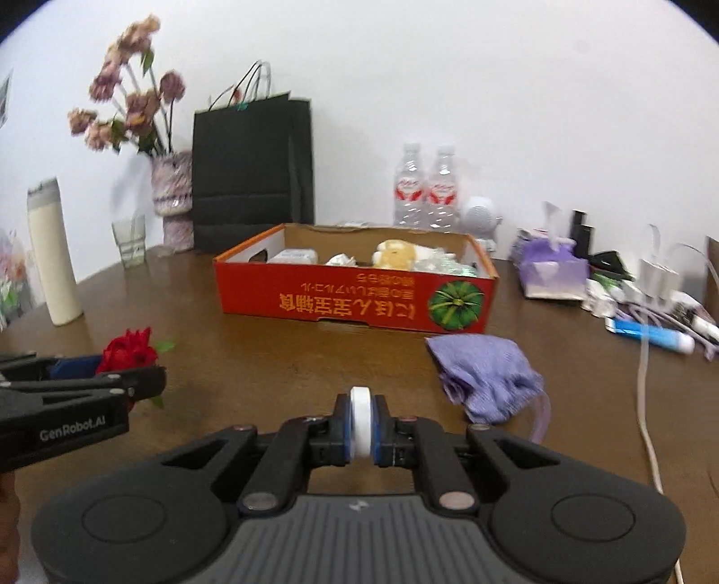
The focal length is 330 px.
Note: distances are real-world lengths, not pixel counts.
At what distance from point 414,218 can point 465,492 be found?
0.624 metres

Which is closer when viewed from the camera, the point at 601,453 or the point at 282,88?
the point at 601,453

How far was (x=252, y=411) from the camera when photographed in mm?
251

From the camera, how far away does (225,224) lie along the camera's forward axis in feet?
2.105

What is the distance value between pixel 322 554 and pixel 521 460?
57 mm

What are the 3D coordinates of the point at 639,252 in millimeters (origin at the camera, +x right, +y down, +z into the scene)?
(653, -167, 566)

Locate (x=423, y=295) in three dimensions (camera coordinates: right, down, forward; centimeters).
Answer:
(6.5, -3.0, 34.5)

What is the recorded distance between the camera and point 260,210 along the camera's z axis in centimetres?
61.1

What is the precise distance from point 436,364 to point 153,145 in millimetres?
757

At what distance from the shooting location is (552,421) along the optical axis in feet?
0.778

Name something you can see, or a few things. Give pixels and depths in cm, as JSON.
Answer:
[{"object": "purple cloth pouch", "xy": [485, 378], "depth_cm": 23.3}, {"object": "tissue pack", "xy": [551, 270], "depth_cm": 42.6}, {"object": "box", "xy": [355, 301], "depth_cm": 36.4}, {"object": "small white round disc", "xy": [361, 422], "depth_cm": 11.7}, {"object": "yellow plush toy", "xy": [396, 254], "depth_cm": 45.7}]

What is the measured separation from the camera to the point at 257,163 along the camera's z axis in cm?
57.1

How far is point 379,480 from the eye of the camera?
0.198 meters

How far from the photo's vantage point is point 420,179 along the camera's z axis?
59.1cm

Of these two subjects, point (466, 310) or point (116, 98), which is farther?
point (116, 98)

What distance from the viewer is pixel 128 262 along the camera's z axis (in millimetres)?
620

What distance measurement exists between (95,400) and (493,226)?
63.4 centimetres
